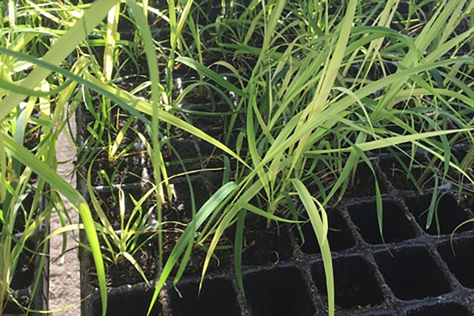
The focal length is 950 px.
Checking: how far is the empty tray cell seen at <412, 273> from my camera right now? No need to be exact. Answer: Around 54 centimeters.
